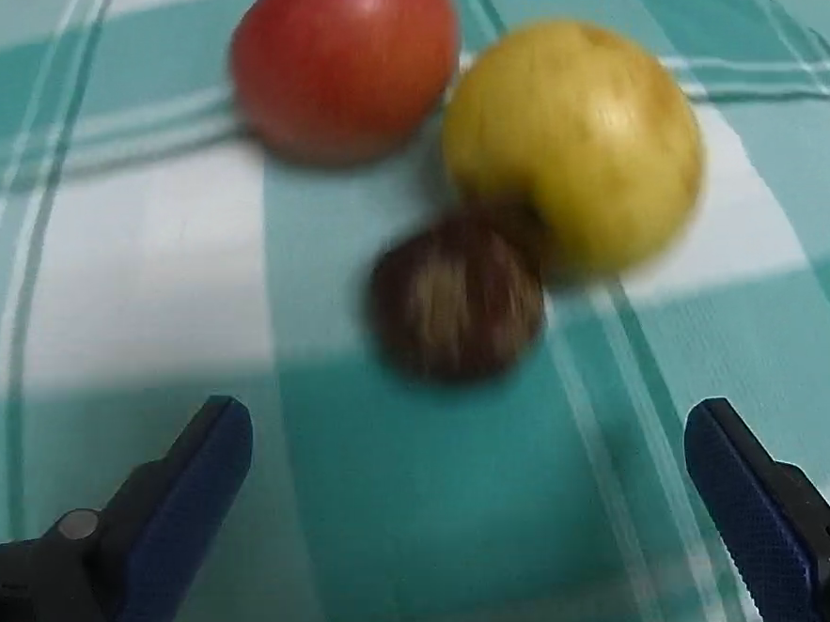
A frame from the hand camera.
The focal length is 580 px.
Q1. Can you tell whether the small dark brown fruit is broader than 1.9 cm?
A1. Yes.

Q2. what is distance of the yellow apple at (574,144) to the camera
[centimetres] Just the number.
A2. 11.8

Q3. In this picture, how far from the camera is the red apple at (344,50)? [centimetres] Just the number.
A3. 13.6

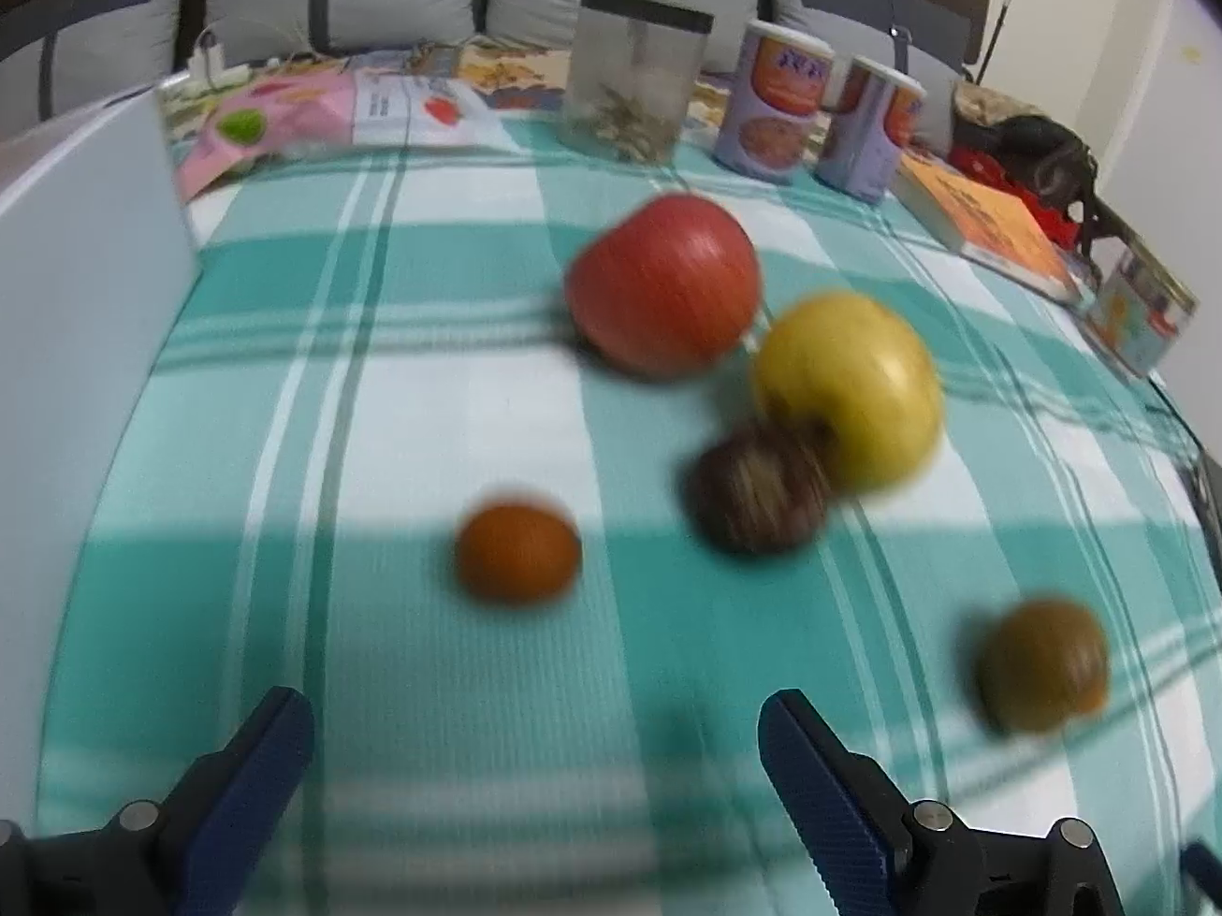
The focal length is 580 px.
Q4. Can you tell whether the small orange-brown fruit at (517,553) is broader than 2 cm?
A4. Yes.

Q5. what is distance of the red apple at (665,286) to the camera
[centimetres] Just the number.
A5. 16.1

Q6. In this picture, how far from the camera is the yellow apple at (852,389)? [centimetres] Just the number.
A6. 14.1

